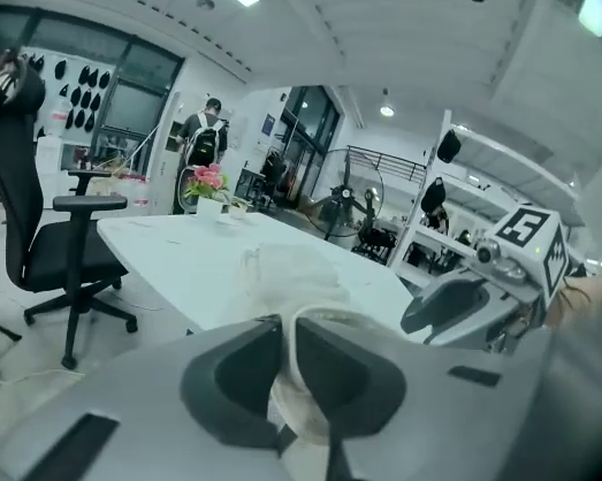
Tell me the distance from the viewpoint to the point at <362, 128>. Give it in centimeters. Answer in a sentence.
The point at <362, 128> appears at a camera distance of 670.4 centimeters.
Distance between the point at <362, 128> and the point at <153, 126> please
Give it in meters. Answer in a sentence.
As the crow flies, the point at <362, 128> to the point at <153, 126> is 7.643 meters.
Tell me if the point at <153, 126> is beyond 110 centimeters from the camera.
Yep
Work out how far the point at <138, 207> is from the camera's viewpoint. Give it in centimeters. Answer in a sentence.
Looking through the camera, the point at <138, 207> is about 173.7 centimeters away.
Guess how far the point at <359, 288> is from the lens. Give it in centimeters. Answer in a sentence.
The z-distance from the camera to the point at <359, 288> is 41.9 centimeters.
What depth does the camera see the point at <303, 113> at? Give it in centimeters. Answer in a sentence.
The point at <303, 113> lies at roughly 462.7 centimeters from the camera.
